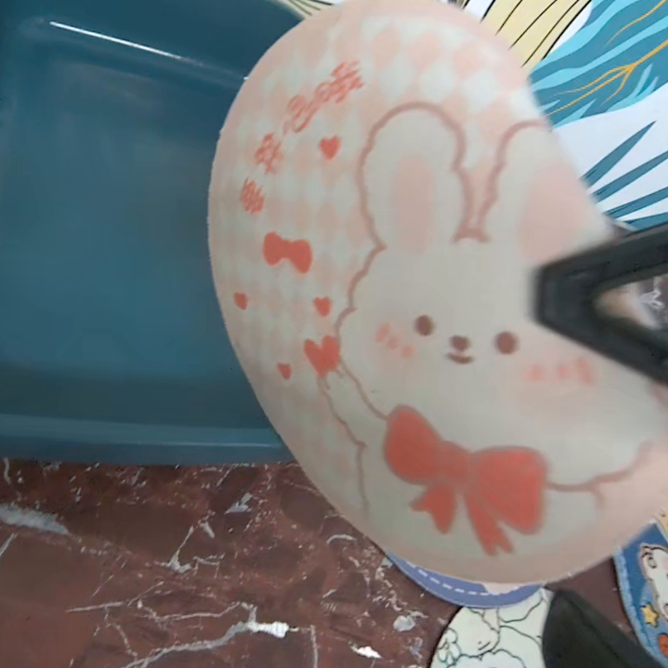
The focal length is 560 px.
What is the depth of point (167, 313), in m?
0.335
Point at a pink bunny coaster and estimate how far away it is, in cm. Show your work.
Pixel: (398, 191)
Endpoints: (292, 29), (565, 575)
Apparent span = √((565 − 292)² + (575 − 29)²) = 610 px
Real span ≈ 17.5 cm
Depth = focal length × real span / apparent span = 560 × 17.5 / 610 = 16.1 cm
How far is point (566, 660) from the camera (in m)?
0.087
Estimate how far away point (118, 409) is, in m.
0.294
